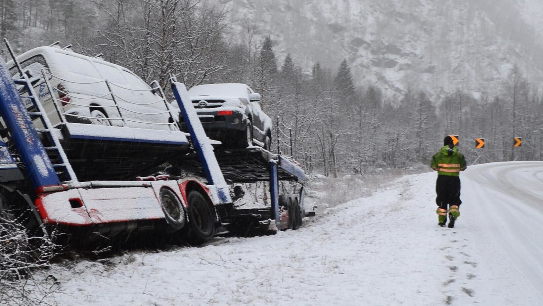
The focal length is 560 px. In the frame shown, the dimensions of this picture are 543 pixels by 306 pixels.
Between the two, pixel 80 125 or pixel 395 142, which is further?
pixel 395 142

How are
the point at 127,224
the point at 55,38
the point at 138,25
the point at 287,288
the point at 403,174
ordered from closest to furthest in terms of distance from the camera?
the point at 287,288 → the point at 127,224 → the point at 138,25 → the point at 403,174 → the point at 55,38

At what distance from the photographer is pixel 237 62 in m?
45.6

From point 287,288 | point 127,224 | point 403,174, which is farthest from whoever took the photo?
point 403,174

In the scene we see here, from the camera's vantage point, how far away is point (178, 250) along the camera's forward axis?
932cm

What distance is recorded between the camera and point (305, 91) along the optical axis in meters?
60.8

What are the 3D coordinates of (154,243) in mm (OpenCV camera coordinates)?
(-2029, 1542, 9542)

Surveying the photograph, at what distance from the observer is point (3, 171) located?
6.53 metres

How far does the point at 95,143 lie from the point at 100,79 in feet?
3.97

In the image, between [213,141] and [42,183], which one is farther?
[213,141]

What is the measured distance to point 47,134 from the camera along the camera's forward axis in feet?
24.0

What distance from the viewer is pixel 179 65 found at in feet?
63.4

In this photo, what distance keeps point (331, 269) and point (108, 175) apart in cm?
416

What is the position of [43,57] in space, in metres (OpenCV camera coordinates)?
(-3.42, -1.43, 8.03)

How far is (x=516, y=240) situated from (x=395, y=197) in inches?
457

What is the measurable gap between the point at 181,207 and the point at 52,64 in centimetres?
318

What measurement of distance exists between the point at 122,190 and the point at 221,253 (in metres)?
2.09

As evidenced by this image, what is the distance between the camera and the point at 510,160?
8054cm

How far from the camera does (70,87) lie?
803 cm

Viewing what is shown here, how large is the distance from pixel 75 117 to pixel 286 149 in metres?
33.5

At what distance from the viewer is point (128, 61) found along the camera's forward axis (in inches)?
760

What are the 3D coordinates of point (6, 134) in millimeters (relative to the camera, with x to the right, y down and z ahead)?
(-3408, -234, 6843)

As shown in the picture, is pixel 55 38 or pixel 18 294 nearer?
pixel 18 294
